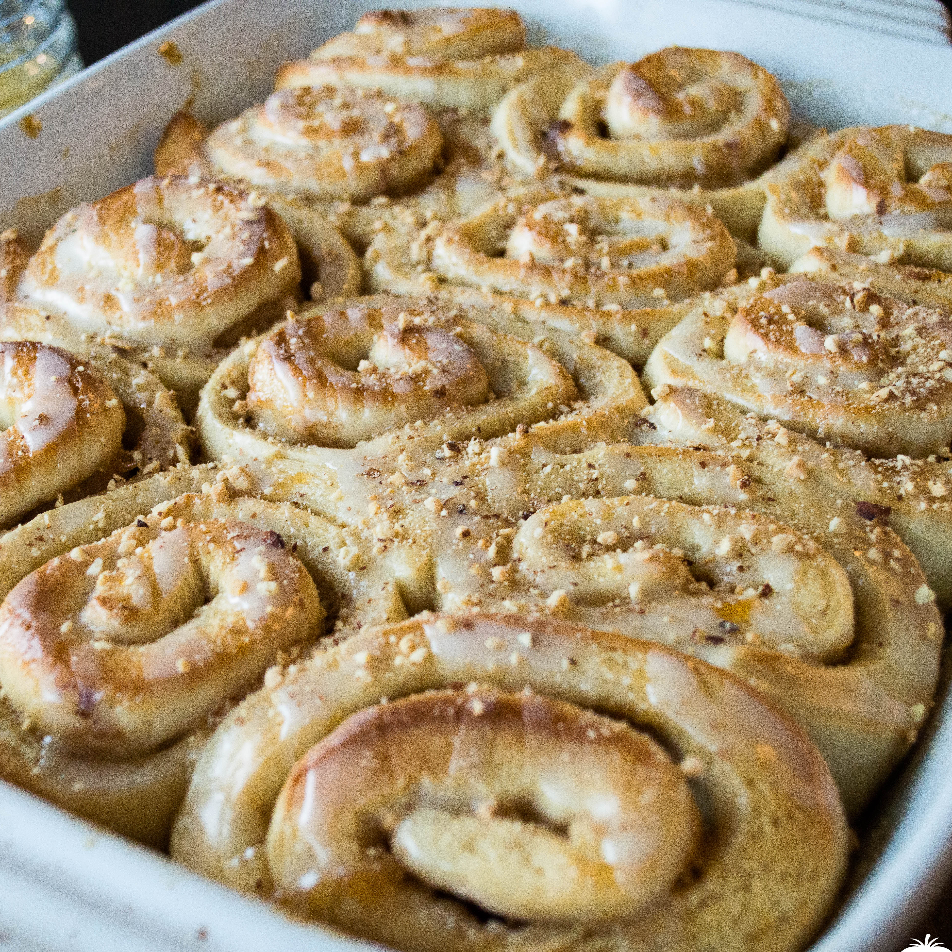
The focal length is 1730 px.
i need the depth for the swirl of dough at (525,806)
Roughly is fine. Write numbers in words. -> Two hundred thirty-nine millimetres
